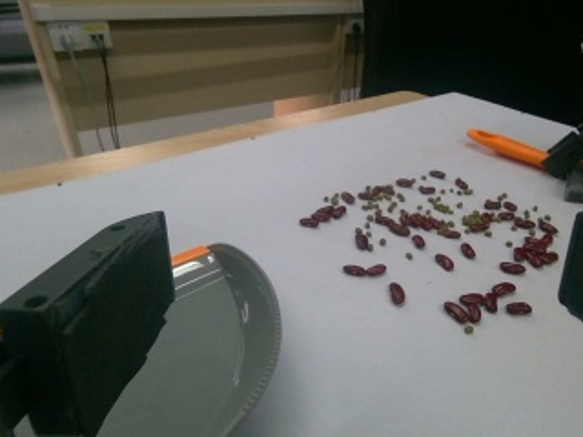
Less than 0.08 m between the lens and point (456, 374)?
Nope
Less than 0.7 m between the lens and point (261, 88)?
Nope
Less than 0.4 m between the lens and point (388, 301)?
Yep
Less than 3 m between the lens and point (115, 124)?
Yep
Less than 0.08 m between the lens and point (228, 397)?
Nope
